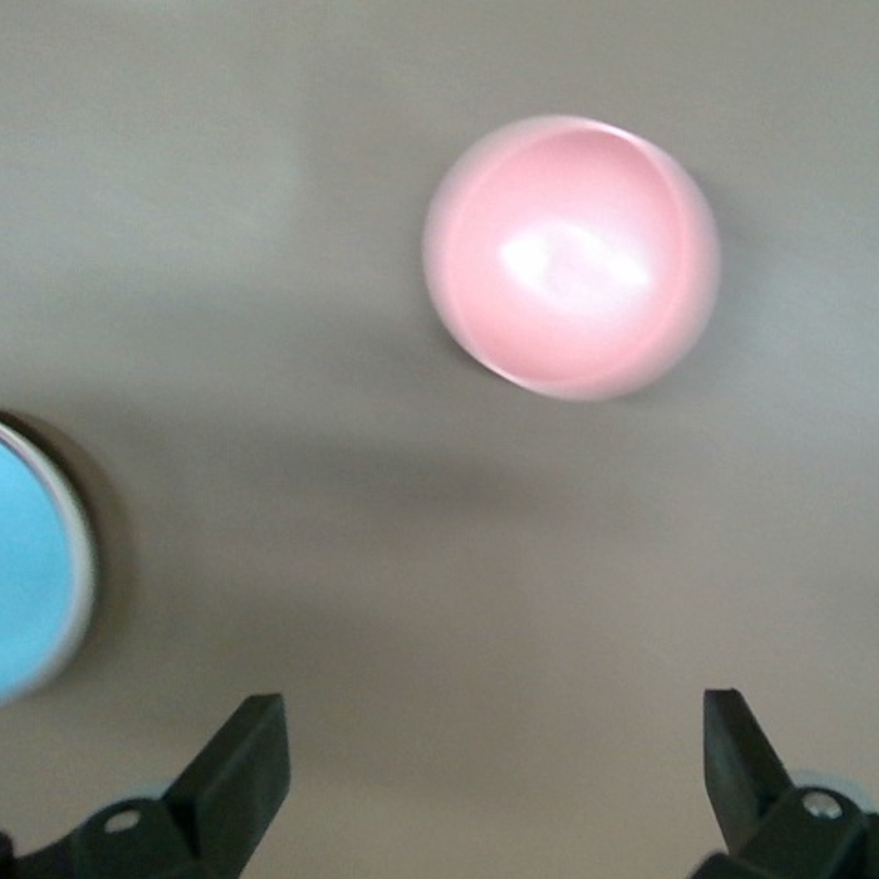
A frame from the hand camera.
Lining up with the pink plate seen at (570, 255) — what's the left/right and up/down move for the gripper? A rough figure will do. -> right: 1 inch; up: 5 inches
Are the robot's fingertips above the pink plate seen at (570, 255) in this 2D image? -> no
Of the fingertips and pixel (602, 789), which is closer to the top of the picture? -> the fingertips
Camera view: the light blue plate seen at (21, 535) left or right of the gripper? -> left
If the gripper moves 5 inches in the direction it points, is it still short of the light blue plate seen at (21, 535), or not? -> yes
